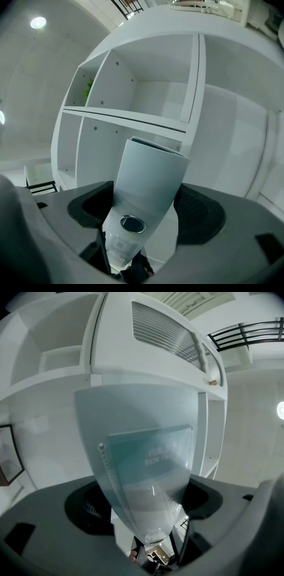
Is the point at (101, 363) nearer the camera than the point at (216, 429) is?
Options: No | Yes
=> Yes
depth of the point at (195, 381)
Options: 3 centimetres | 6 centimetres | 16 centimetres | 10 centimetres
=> 16 centimetres
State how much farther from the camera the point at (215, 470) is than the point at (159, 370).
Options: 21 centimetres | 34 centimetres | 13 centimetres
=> 34 centimetres
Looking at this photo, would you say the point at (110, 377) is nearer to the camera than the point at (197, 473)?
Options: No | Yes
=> Yes
